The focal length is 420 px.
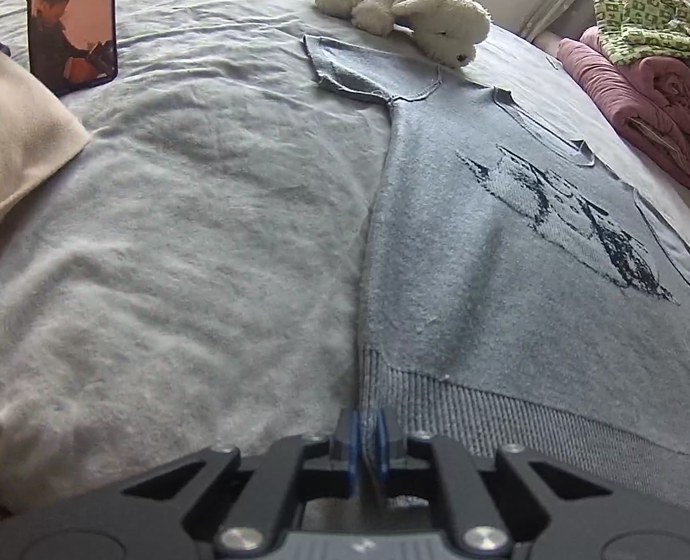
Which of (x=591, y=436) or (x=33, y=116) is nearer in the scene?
(x=33, y=116)

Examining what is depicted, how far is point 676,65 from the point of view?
0.734 m

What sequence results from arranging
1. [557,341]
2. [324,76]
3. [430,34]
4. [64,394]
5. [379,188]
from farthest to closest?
1. [430,34]
2. [324,76]
3. [379,188]
4. [557,341]
5. [64,394]

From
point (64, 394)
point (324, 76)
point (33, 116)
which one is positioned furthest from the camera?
point (324, 76)

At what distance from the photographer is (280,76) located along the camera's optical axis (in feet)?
1.134

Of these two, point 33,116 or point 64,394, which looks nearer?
point 64,394

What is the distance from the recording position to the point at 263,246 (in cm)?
21.2

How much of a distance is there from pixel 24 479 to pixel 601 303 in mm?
380

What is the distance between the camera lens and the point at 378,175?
0.938ft

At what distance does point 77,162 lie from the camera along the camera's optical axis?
0.200 metres

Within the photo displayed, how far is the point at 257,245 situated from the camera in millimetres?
211

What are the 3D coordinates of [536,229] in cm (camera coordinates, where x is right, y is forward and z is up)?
(15.7, 31.8, 4.4)

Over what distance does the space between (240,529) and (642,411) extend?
292 millimetres

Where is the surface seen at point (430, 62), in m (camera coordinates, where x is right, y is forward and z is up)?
(0.124, 0.556, 0.330)

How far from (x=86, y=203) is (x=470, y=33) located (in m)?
0.591

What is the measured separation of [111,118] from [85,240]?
0.112 meters

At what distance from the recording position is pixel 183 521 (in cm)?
5.8

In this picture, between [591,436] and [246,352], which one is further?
[591,436]

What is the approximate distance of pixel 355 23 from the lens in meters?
0.545

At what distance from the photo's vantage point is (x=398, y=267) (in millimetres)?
229

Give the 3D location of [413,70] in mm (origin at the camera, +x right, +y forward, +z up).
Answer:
(82, 471, 264)

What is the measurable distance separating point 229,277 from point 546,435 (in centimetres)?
17.9

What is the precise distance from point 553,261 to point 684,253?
0.424 meters
